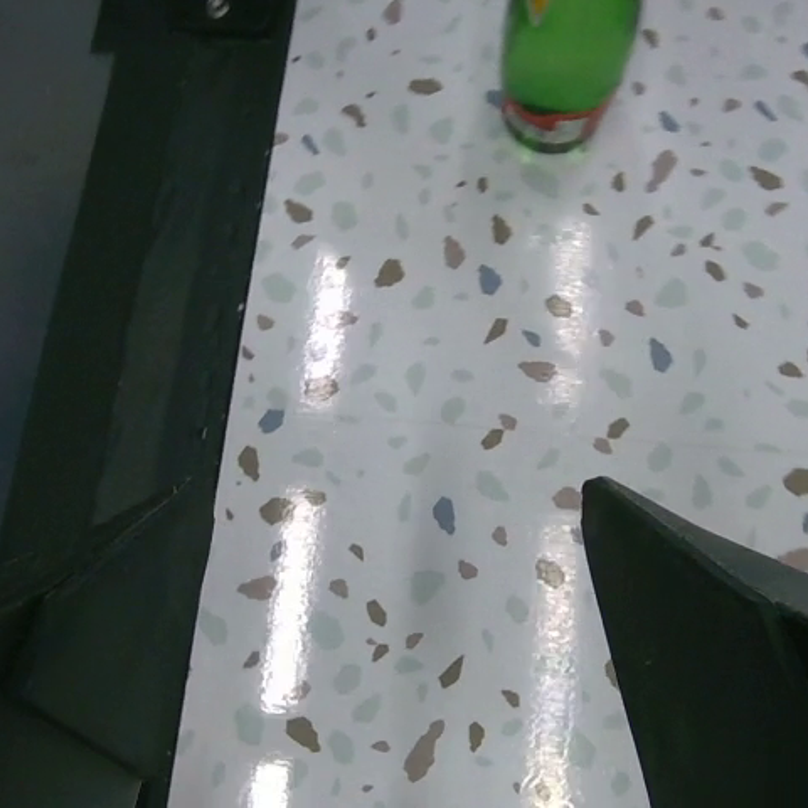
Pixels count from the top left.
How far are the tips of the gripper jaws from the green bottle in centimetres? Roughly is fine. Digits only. 27
